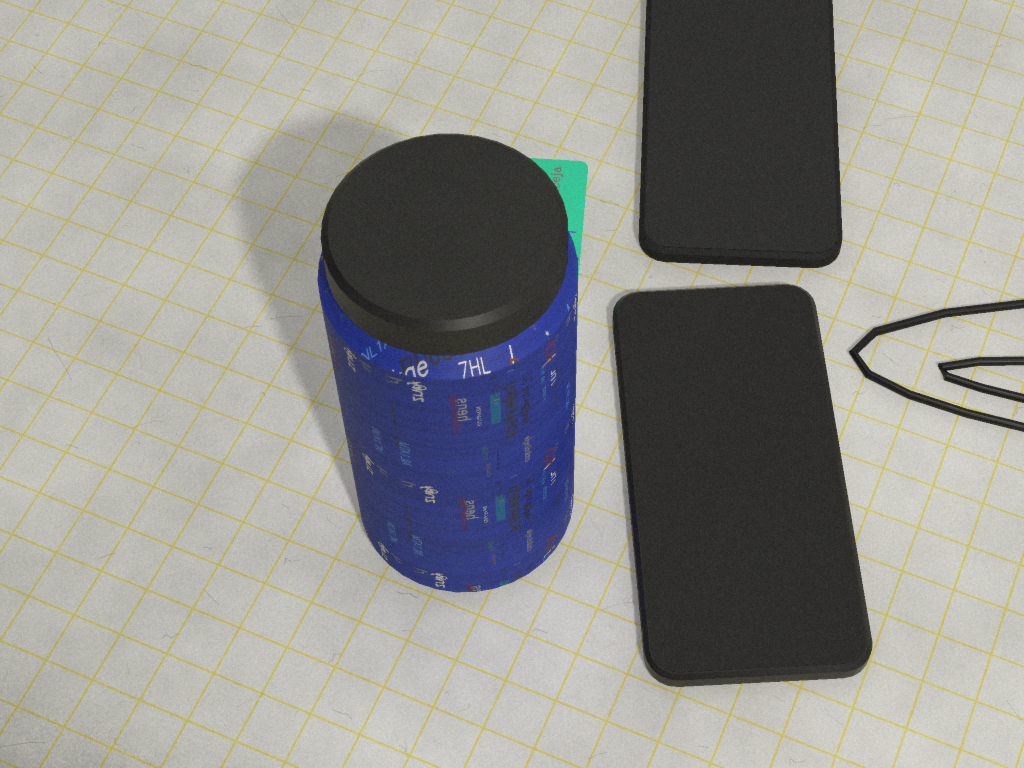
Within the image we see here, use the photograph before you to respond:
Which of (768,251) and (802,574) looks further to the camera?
(768,251)

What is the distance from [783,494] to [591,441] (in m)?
0.067

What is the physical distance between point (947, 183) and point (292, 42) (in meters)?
0.255

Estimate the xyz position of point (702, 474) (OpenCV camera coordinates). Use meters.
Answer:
(0.062, 0.029, 0.587)

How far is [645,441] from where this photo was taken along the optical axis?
0.594 metres

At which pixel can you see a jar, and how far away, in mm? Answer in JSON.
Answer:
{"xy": [454, 356], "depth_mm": 462}

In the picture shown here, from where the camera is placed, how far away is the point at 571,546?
1.914 ft

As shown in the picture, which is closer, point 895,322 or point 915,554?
point 915,554

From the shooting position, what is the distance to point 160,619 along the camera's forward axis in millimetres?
572

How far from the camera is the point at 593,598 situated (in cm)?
57.3

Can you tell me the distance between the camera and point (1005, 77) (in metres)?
0.686

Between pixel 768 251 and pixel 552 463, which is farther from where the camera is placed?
pixel 768 251

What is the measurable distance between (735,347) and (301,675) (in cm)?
18.2

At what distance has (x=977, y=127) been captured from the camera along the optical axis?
26.52 inches

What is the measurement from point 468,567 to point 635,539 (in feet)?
0.189

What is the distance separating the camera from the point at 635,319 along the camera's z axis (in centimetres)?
62.0

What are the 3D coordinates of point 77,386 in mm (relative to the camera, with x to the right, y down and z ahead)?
(-149, 1, 620)

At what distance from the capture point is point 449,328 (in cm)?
45.0
